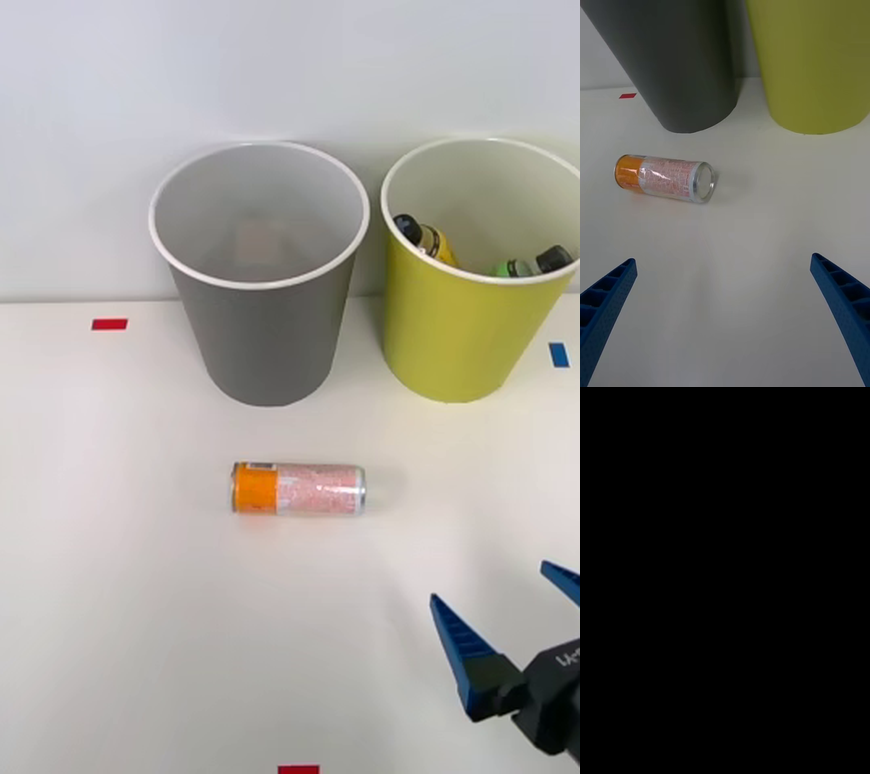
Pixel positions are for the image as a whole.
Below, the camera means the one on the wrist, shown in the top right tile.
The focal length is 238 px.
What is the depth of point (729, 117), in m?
0.414
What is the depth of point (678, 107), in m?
0.370
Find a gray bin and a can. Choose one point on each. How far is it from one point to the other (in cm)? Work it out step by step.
Gray bin: pixel (670, 60), depth ≈ 30.6 cm
Can: pixel (665, 177), depth ≈ 29.4 cm
Gap in the image plane ≈ 15.4 cm
Depth gap = 30.6 − 29.4 = 1.2 cm
Distance = √(gap in the image plane² + depth gap²) = √(15.4² + 1.2²) = 15.4 cm
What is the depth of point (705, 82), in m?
0.345
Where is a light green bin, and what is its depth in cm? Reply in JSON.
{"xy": [813, 60], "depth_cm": 25.3}
